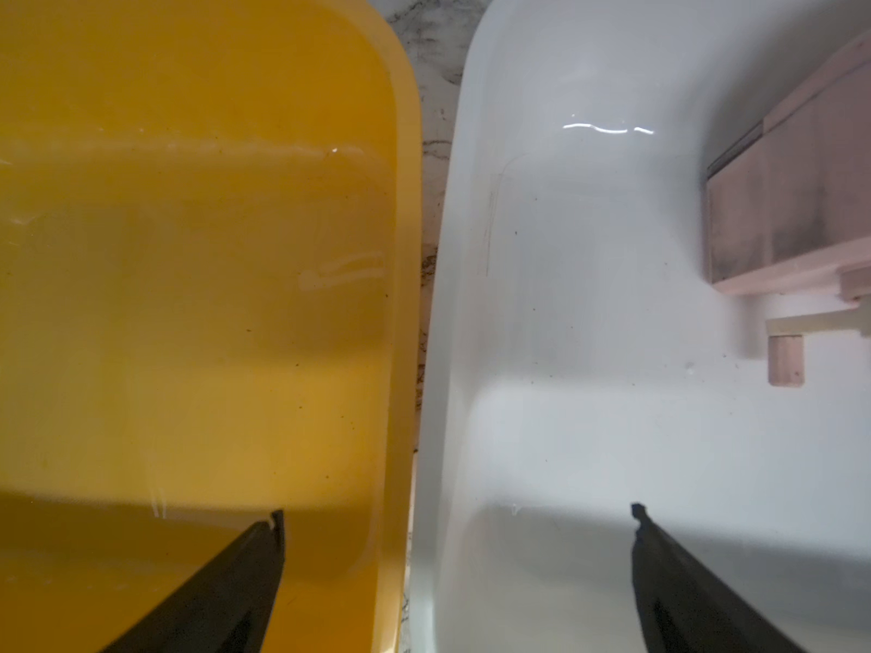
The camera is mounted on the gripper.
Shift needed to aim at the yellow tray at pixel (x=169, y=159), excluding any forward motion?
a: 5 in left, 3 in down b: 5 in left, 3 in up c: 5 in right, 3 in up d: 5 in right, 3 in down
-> b
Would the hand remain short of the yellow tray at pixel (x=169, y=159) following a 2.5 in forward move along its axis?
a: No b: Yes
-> b
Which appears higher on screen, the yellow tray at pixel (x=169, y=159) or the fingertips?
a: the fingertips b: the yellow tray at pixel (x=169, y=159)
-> b
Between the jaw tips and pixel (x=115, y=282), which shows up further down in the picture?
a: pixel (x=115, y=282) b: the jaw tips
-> b
